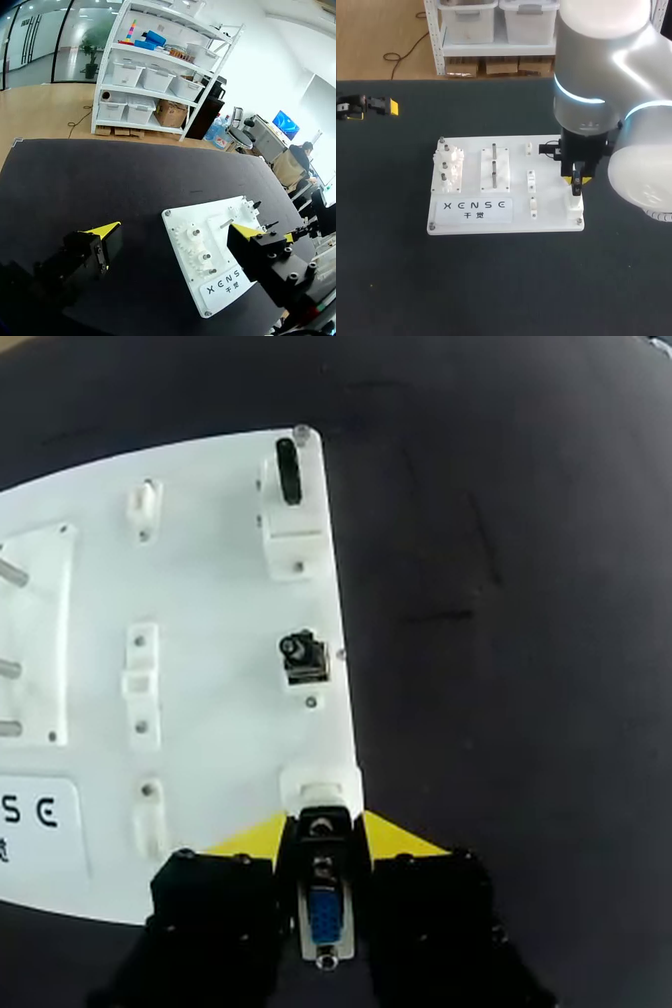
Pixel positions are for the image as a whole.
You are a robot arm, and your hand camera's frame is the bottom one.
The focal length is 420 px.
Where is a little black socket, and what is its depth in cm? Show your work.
Location: (303, 657)
Edge pixels: (298, 631), (312, 683)
Span in the image = √((312 − 298)² + (683 − 631)²) = 54 px
Actual span ≈ 2.1 cm
Distance = focal length × actual span ÷ span in the image = 420 × 2.1 ÷ 54 = 16.3 cm
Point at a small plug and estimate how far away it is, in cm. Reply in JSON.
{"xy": [324, 900], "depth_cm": 8.7}
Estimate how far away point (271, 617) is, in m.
0.188
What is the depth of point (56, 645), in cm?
17.4
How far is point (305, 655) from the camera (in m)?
0.165
